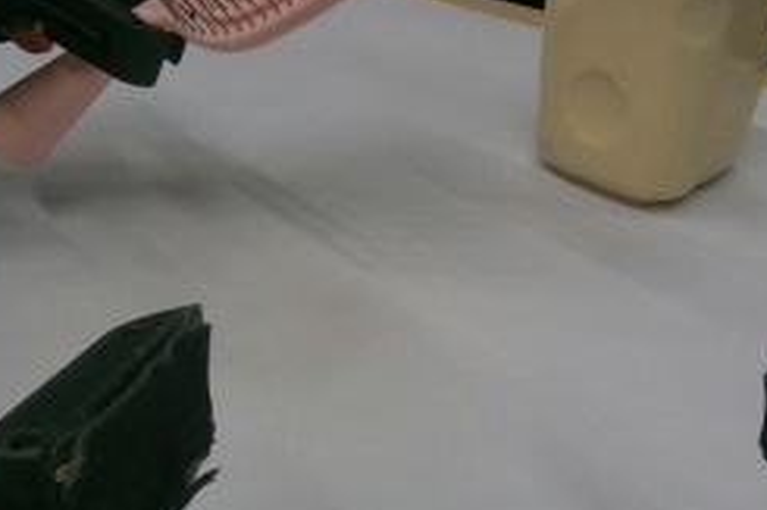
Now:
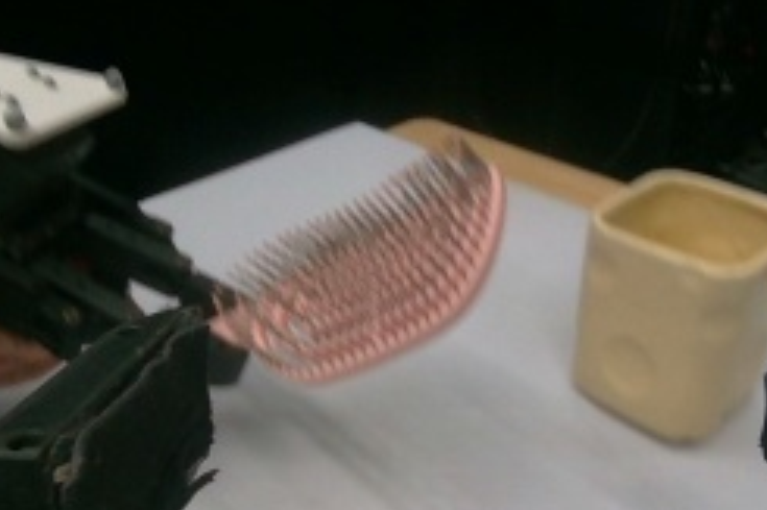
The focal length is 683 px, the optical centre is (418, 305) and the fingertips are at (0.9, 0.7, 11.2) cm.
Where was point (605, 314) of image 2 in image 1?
[570, 46]
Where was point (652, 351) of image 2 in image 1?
[622, 81]
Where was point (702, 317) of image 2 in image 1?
[682, 11]
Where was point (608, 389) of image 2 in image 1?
[574, 145]
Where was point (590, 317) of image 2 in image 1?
[553, 54]
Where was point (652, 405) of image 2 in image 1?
[623, 157]
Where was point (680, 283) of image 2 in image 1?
out of view
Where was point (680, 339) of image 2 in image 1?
[655, 52]
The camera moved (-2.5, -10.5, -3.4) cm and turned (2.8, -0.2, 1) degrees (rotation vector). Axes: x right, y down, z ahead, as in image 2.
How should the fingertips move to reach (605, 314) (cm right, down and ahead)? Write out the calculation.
Match in image 1: (570, 46)
Lens distortion: small
Without the rotation = (570, 46) rotated by (-2.8, 0.2, -1) degrees = (566, 81)
Disparity in y = 81 − 314 = -233 px
Pixels from centre = 81 − 305 = -224 px
Depth = (focal length × move down − pixels from centre × move ahead) ÷ disparity = (683 × (-10.5) − (-224) × (-3.4)) ÷ (-233) = (-7171.5 − 761.6) ÷ (-233) = -7933.1 ÷ (-233) = 34.0 cm
Right of the camera = (x − centre x) × depth ÷ focal length = (605 − 418) × 34.0 ÷ 683 = 9.3 cm
Down from the camera = (y − centre y) × depth ÷ focal length = (314 − 305) × 34.0 ÷ 683 = 0.4 cm
From the fingertips = (right, down, depth) − fingertips = (9.3, 0.4, 34.0) − (0.9, 0.7, 11.2) = (8.4, -0.3, 22.8) cm
Between the fingers? no
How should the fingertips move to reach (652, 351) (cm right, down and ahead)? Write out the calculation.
Match in image 1: (622, 81)
Lens distortion: small
Without the rotation = (622, 81) rotated by (-2.8, 0.2, -1) degrees = (618, 114)
Disparity in y = 114 − 351 = -237 px
Pixels from centre = 114 − 305 = -191 px
Depth = (focal length × move down − pixels from centre × move ahead) ÷ disparity = (683 × (-10.5) − (-191) × (-3.4)) ÷ (-237) = (-7171.5 − 649.4) ÷ (-237) = -7820.9 ÷ (-237) = 33.0 cm
Right of the camera = (x − centre x) × depth ÷ focal length = (652 − 418) × 33.0 ÷ 683 = 11.3 cm
Down from the camera = (y − centre y) × depth ÷ focal length = (351 − 305) × 33.0 ÷ 683 = 2.2 cm
From the fingertips = (right, down, depth) − fingertips = (11.3, 2.2, 33.0) − (0.9, 0.7, 11.2) = (10.4, 1.5, 21.8) cm
Between the fingers? no
